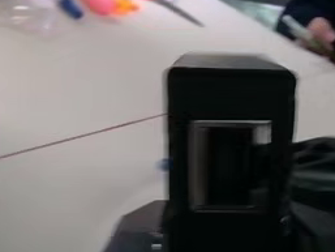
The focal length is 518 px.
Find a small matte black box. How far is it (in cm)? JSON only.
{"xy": [228, 227], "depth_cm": 8.5}
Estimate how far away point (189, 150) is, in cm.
8.5
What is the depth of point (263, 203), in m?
0.085
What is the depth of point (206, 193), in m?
0.086
